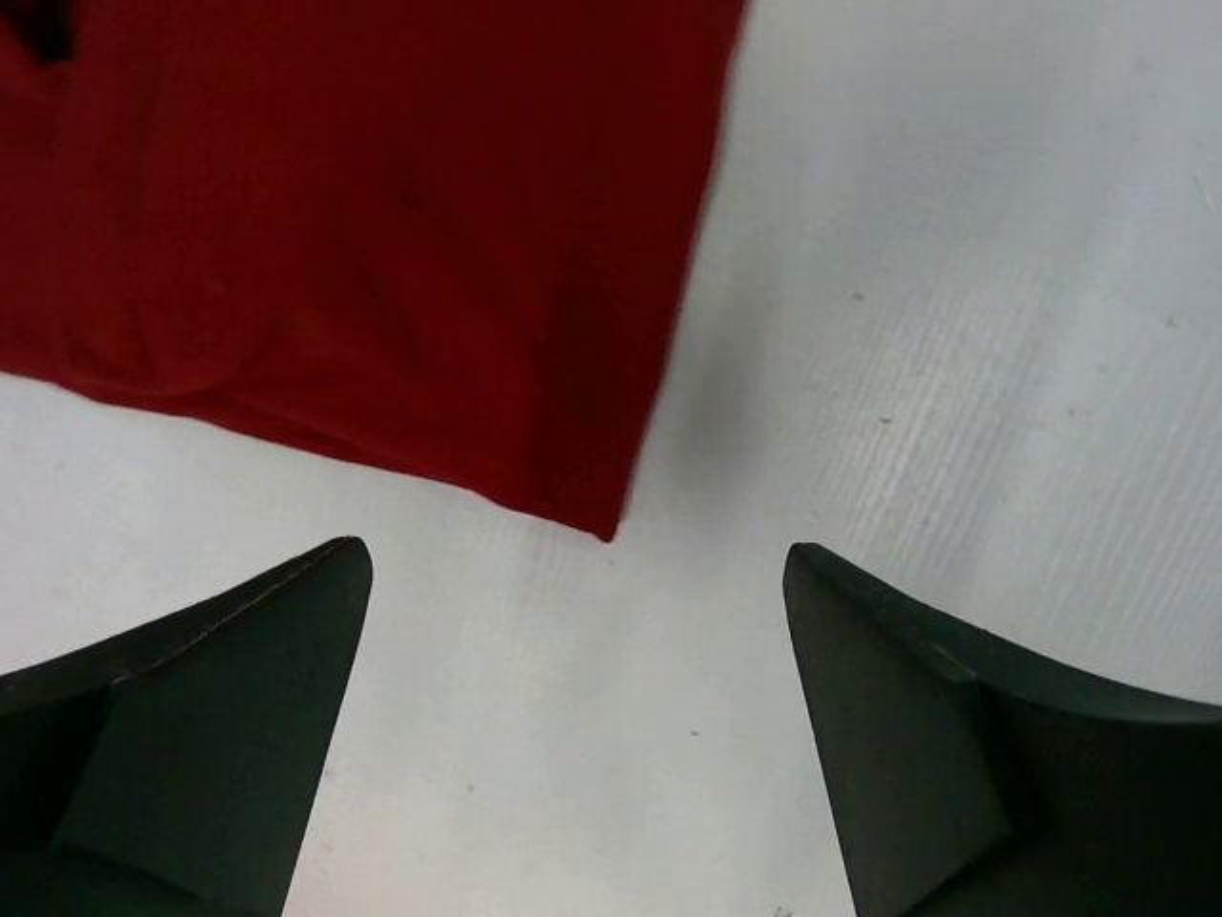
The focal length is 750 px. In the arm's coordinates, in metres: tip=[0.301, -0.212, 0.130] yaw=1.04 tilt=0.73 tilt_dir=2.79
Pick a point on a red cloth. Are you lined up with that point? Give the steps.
Red cloth: at (384, 234)
Going straight down, the gripper lands at: (636, 471)
Gap right in the picture: about -0.077 m
Gap up in the picture: about 0.076 m
Picture right, in the arm's axes = (cos(yaw), sin(yaw)) = (cos(1.04), sin(1.04)) = (0.506, 0.862)
Picture up, in the arm's axes = (-sin(yaw), cos(yaw)) = (-0.862, 0.506)
Move = gap right * picture right + gap up * picture up = -0.077 * (0.506, 0.862) + 0.076 * (-0.862, 0.506) = (-0.104, -0.028) m
Goal = tip + move = (0.301, -0.212) + (-0.104, -0.028) = (0.197, -0.240) m
Distance to move = sqrt((-0.104)^2 + (-0.028)^2) = 0.108 m
Lined up (within 0.02 m)? 0.108 >= 0.02, so no
